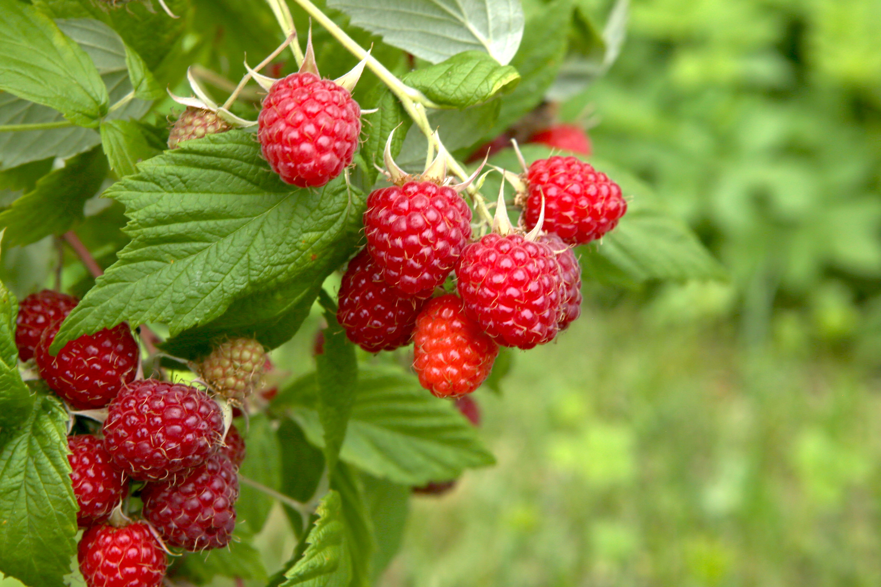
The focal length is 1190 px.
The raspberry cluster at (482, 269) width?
5 cm.

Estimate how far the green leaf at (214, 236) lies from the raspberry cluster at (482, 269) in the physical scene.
5 cm.

